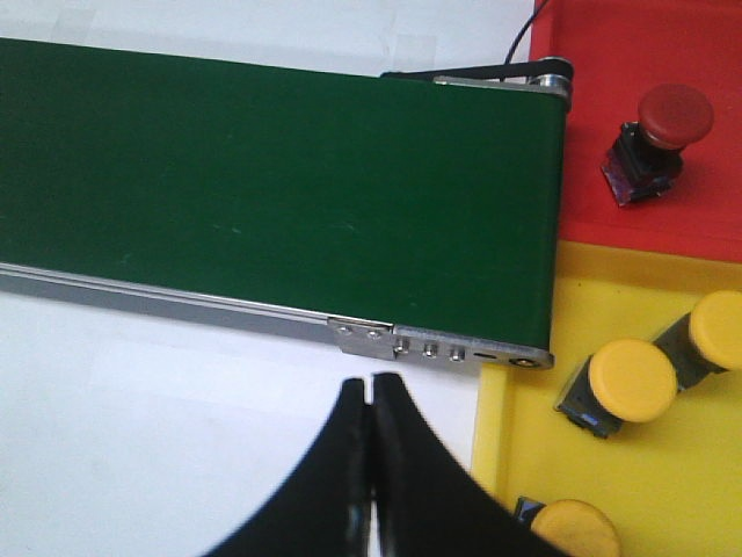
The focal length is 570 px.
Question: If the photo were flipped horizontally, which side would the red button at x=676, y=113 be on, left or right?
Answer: left

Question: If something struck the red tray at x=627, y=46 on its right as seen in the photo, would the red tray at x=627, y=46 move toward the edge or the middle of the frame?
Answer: the middle

